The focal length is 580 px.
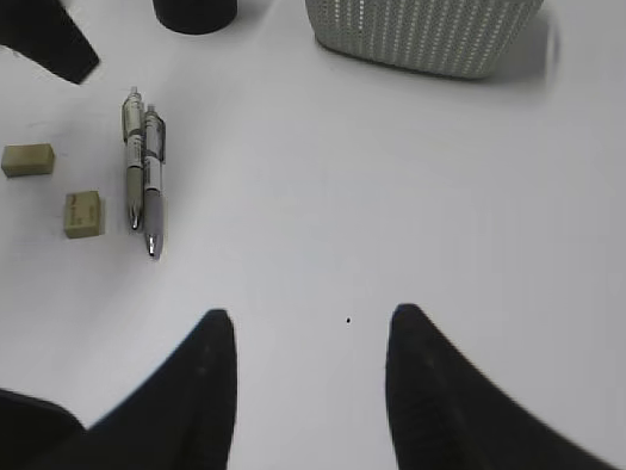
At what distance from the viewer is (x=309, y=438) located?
31.8 centimetres

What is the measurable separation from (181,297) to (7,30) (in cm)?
17.3

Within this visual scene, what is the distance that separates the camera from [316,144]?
0.446 metres

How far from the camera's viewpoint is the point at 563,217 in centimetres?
41.0

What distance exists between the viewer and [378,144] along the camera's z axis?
0.448 metres

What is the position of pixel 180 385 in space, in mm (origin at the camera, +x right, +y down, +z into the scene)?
(-20, 22, 87)

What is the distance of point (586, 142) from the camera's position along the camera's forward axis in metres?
0.454

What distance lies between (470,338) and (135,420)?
30.3 cm

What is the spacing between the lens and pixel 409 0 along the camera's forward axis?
44.2 cm

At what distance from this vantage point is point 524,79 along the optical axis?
49.8cm

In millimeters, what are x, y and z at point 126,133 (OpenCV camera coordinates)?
(-138, -76, 437)

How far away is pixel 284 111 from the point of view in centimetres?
46.6

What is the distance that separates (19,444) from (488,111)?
1.302 feet

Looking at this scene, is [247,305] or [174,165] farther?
[174,165]

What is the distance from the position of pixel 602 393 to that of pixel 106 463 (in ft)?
1.098

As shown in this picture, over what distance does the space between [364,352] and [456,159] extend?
6.92 inches

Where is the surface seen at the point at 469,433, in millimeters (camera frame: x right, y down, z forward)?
(20, 26, 76)

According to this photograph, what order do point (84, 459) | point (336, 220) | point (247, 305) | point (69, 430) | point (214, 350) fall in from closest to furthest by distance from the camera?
1. point (84, 459)
2. point (214, 350)
3. point (69, 430)
4. point (247, 305)
5. point (336, 220)

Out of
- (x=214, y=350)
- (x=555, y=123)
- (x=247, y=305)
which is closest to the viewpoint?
(x=214, y=350)

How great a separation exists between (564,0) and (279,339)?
1.471 feet

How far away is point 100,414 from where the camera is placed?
0.323 metres

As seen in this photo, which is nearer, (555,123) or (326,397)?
(326,397)
